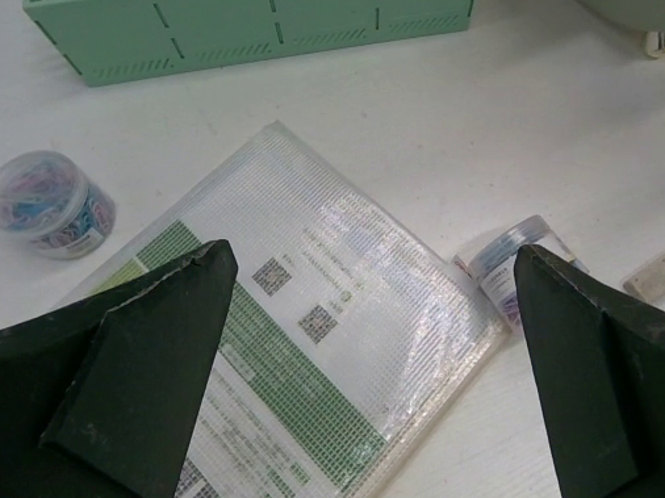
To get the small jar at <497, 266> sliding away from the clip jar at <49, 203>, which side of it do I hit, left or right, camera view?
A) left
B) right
A
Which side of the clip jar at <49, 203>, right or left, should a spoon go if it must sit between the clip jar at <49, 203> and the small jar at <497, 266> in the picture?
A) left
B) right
B
